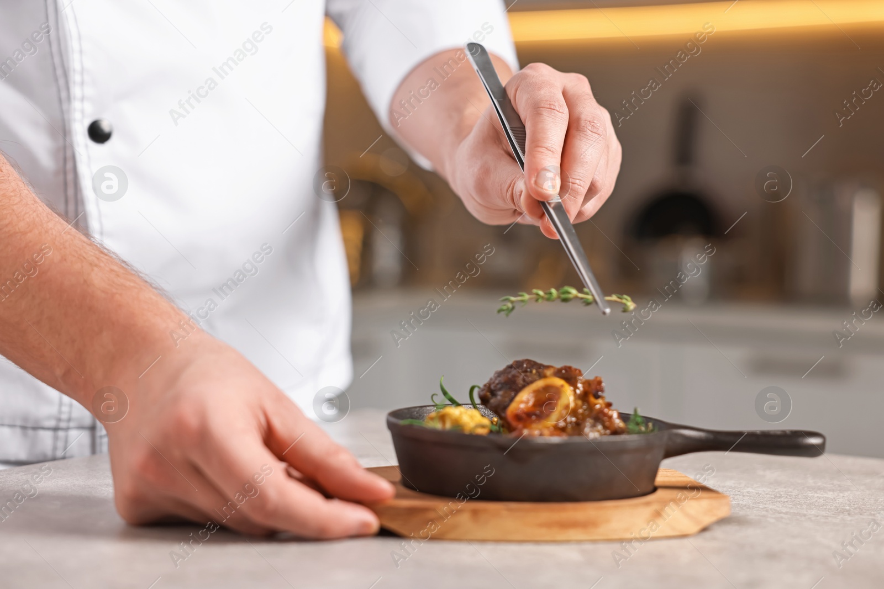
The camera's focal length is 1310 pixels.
How long is it, the cooked meat located at (x=550, y=400) (cm)? Round it. Just the number.
8
What would a ruler say the cast iron skillet located at (x=564, y=459) is, lengthwise (cm)? Round it. Just the number.
23
How long does the wooden serving board located at (x=554, y=516) measure from end to end (cm)? Round it. Just the number.
19
